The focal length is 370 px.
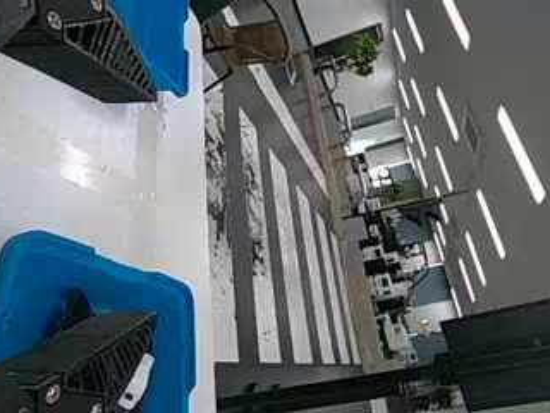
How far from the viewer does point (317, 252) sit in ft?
17.04

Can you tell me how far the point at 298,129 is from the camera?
628.8 cm

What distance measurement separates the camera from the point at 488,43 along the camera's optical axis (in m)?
4.31

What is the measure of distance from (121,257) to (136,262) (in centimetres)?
2.7

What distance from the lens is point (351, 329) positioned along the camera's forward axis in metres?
6.20

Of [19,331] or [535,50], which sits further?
[535,50]

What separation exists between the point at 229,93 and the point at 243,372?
92.36 inches

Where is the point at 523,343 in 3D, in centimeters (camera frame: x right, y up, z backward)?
(92.6, -51.1, -134.0)

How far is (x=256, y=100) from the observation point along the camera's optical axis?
420.6 cm

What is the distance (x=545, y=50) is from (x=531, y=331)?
2.94 m

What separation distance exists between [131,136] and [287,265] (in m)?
3.26

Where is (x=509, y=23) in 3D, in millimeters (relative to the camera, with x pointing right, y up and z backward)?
(2424, 1896, -3701)

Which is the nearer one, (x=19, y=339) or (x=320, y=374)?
(x=19, y=339)

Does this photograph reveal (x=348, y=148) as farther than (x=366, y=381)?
Yes

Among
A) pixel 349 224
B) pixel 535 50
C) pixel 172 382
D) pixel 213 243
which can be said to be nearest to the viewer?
pixel 172 382

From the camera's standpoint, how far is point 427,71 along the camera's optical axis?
710.7 cm

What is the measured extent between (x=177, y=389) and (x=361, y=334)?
23.090ft

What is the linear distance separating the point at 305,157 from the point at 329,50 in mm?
3013

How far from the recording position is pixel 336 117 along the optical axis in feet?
25.50

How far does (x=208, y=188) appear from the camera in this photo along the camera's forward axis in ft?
8.25

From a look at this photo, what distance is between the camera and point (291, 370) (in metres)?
3.08

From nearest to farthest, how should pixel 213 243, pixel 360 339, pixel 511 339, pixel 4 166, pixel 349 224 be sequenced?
pixel 4 166
pixel 511 339
pixel 213 243
pixel 360 339
pixel 349 224

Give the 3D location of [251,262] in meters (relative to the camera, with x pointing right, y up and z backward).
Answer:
(-0.176, -0.430, -2.895)
